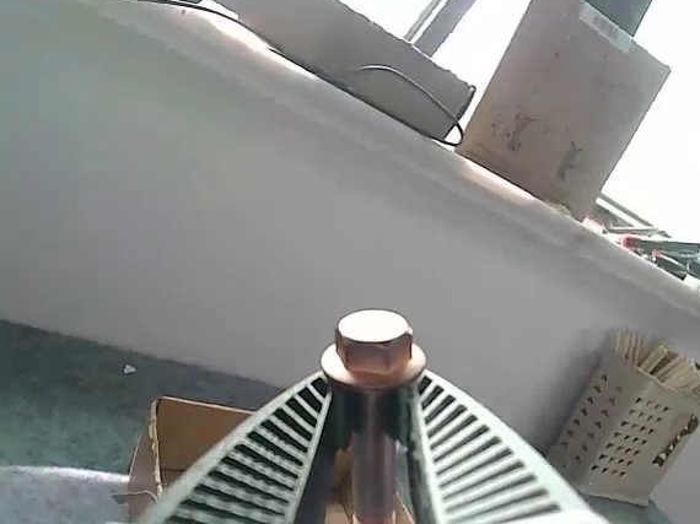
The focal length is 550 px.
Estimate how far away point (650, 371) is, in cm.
63.0
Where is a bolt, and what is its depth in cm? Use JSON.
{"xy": [371, 363], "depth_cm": 11.8}
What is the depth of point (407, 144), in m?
0.444
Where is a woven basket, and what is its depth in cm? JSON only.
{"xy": [633, 417], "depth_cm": 61.9}
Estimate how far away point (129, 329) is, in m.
0.462
